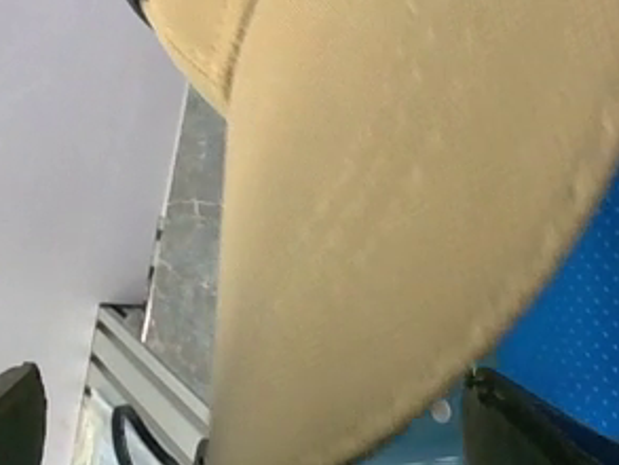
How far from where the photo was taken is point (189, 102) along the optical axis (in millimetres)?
576

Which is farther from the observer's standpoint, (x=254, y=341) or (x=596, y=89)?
(x=254, y=341)

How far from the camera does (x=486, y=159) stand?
0.250 feet

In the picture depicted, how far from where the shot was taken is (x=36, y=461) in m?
0.139

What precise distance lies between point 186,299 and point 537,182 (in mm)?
494

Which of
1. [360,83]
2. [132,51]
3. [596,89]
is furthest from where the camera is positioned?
[132,51]

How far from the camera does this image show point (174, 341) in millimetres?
561

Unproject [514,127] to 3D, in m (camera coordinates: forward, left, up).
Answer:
(0.075, -0.018, 0.009)

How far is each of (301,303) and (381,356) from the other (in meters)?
0.015

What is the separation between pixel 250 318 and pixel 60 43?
1.793 feet

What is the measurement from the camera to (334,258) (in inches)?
3.60

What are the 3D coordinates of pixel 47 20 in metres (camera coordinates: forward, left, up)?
(0.591, 0.187, 0.151)

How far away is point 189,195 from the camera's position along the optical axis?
0.563 meters

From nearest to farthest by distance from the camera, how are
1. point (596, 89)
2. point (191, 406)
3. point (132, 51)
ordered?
point (596, 89), point (191, 406), point (132, 51)

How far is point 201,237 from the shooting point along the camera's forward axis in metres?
0.543

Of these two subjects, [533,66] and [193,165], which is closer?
[533,66]

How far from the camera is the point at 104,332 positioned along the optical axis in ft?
2.164

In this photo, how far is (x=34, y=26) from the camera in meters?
0.587

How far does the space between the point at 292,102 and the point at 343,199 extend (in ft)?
0.065

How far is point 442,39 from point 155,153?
598 millimetres

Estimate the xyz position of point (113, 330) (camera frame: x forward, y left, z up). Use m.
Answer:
(0.646, 0.157, -0.079)

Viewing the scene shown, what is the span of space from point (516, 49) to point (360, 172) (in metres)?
0.022

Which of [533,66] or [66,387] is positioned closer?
[533,66]
